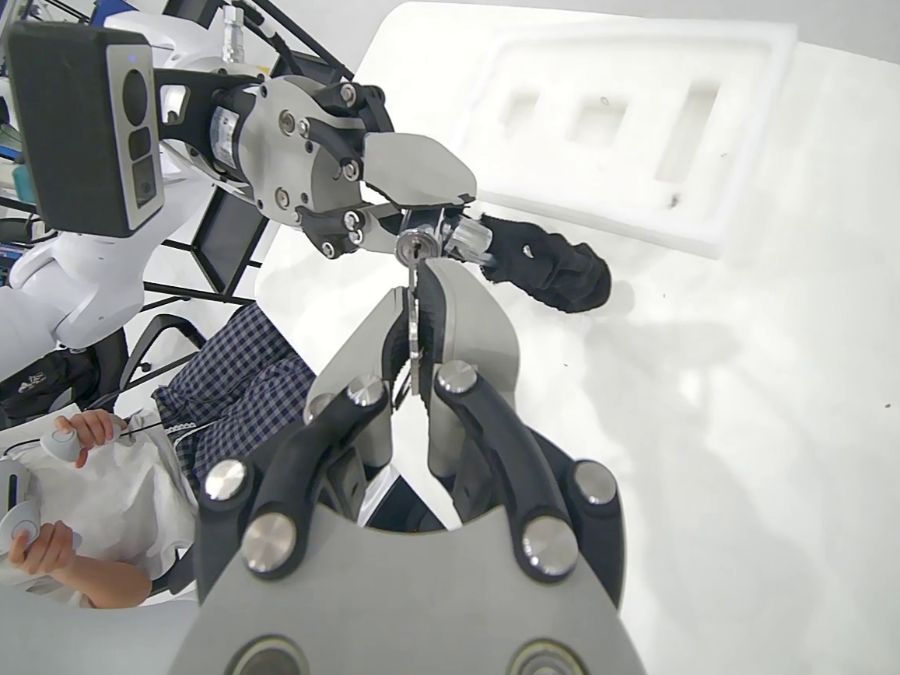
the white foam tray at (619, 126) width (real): 0.215 m
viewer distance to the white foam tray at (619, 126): 0.357 m
